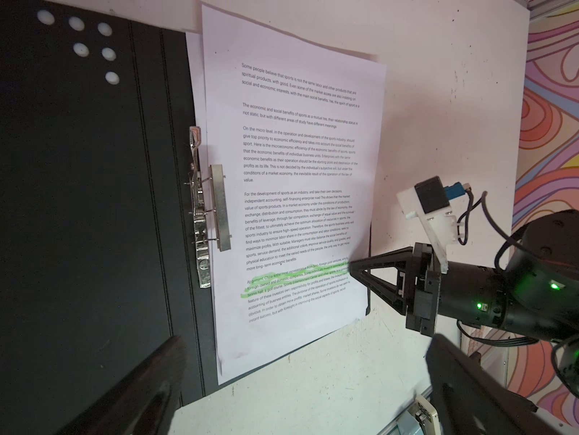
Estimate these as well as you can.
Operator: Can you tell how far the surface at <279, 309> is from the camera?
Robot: Roughly 276 millimetres from the viewpoint.
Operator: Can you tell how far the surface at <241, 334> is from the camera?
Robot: Roughly 256 millimetres from the viewpoint.
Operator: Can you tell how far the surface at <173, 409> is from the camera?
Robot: Roughly 90 millimetres from the viewpoint.
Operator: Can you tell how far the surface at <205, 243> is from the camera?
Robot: Roughly 227 millimetres from the viewpoint.
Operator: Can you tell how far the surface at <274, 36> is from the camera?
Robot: Roughly 235 millimetres from the viewpoint.
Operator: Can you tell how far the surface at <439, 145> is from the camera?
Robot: Roughly 394 millimetres from the viewpoint.
